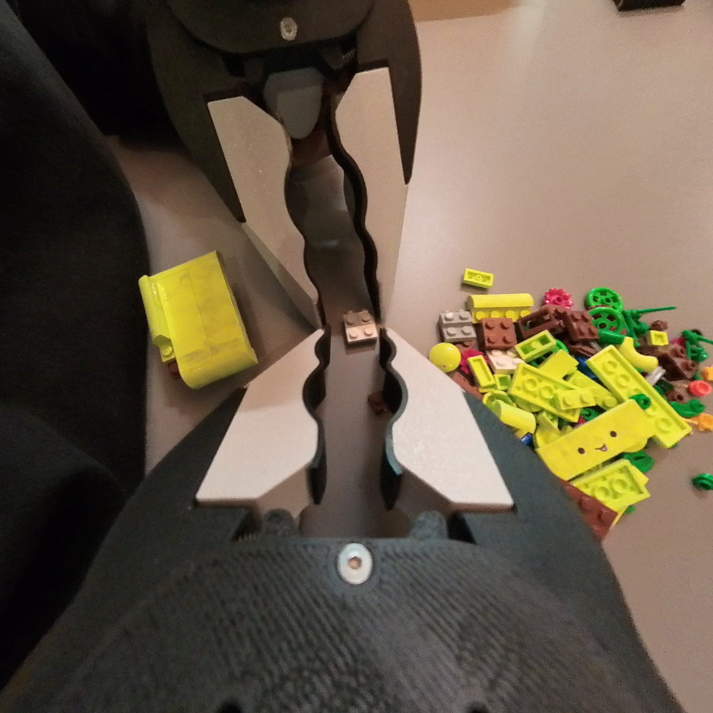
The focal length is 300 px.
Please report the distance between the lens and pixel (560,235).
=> 18.4 cm.
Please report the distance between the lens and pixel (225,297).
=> 14.3 cm.
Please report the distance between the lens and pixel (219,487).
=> 6.5 cm.
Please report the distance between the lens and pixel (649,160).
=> 20.1 cm.
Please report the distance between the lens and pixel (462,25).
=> 25.1 cm.
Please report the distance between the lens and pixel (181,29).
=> 10.0 cm.
